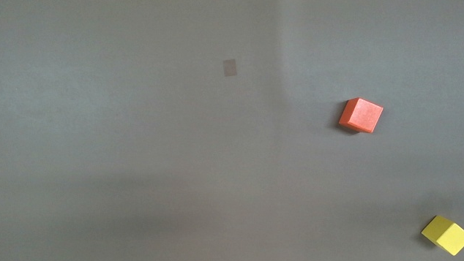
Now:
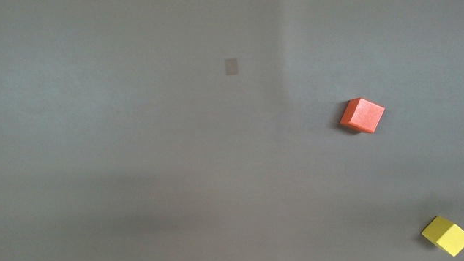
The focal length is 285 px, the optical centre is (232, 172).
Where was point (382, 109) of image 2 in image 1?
[380, 108]
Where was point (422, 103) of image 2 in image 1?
[421, 102]
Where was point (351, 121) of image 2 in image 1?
[350, 121]
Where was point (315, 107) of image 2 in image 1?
[313, 107]
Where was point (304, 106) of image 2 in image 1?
[302, 106]
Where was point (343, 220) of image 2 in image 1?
[343, 220]
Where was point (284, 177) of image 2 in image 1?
[283, 177]
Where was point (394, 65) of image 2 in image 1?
[392, 65]
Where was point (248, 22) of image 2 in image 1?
[246, 23]
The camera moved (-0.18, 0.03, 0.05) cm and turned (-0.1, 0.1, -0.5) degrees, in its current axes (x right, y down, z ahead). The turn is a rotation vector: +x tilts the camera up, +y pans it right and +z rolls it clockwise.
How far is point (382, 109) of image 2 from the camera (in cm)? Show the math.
Same point in image 1: (380, 108)
Lens distortion: small
With the camera's turn undone = (380, 108) rotated by (0.1, -0.1, 0.5) degrees = (380, 109)
Disparity in x = 380 - 382 = -2 px, too small to triangulate
Depth by eye ≈ 49.3 cm
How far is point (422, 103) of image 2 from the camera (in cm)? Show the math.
Same point in image 1: (421, 102)
Lens distortion: small
With the camera's turn undone = (421, 102) rotated by (0.1, -0.1, 0.5) degrees = (421, 103)
Disparity in x = 421 - 422 = -1 px, too small to triangulate
Depth by eye ≈ 53.6 cm
